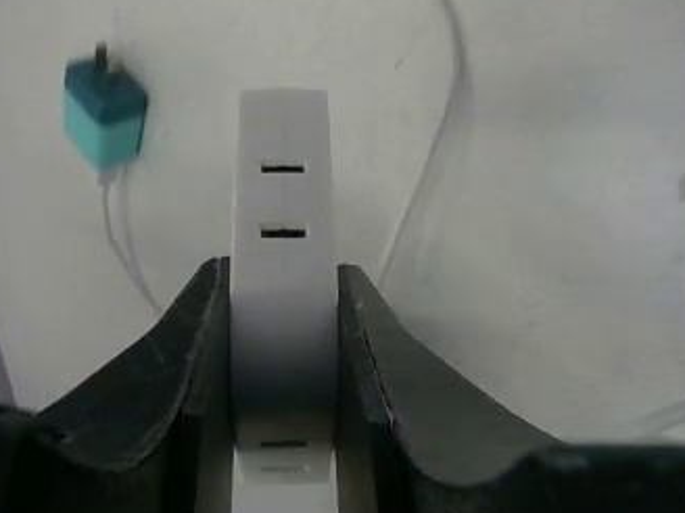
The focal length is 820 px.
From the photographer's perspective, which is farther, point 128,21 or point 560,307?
point 128,21

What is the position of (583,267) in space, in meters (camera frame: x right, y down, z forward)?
(0.071, 0.003, 0.248)

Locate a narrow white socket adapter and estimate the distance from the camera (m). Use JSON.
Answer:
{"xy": [282, 194], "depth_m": 0.132}

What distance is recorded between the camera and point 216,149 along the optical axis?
1.209ft

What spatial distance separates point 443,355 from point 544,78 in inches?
4.46

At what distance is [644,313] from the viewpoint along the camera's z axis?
9.40 inches

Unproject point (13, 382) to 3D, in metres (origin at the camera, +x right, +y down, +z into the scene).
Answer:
(-0.295, 0.113, 0.731)

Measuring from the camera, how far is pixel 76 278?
21.38 inches

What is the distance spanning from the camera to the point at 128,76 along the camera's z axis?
0.40 m

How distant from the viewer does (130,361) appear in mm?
96

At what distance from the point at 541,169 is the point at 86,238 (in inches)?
13.41

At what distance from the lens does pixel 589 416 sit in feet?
0.87

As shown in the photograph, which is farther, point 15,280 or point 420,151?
point 15,280

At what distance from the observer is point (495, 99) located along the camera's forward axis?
249 millimetres

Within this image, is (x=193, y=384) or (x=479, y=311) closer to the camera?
(x=193, y=384)

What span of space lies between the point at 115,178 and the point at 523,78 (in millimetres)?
277

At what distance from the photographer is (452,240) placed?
28.3 cm
